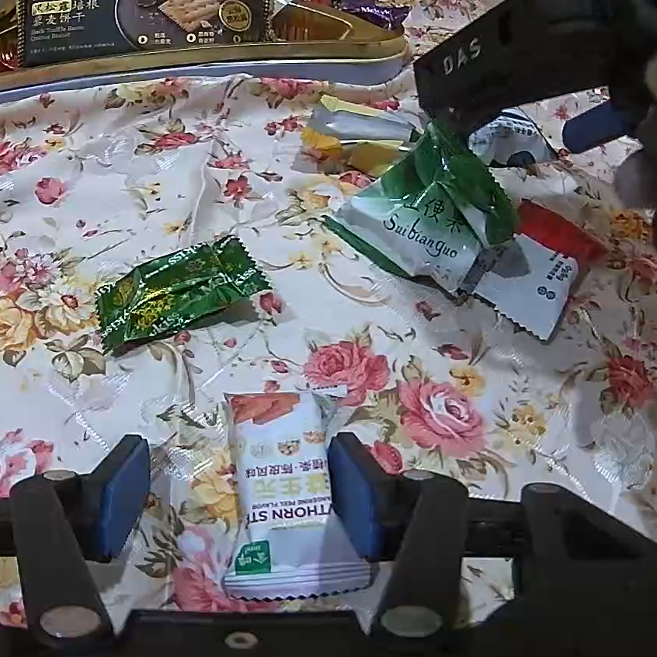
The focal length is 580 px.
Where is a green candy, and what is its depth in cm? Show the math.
Pixel: (184, 296)
Edges: (99, 322), (254, 260)
Span in the image = √((254 - 99)² + (322 - 260)²) = 167 px
Actual span ≈ 5.6 cm
Distance from the camera = focal length · actual span / span in the image = 580 · 5.6 / 167 = 19.4 cm
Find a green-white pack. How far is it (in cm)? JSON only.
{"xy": [432, 214], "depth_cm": 19.7}
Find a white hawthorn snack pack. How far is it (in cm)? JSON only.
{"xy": [289, 509], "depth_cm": 14.6}
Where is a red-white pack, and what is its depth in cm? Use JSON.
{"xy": [541, 269], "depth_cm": 20.0}
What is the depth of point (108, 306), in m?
0.195
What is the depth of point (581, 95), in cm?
30.3
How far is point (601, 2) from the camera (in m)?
0.132
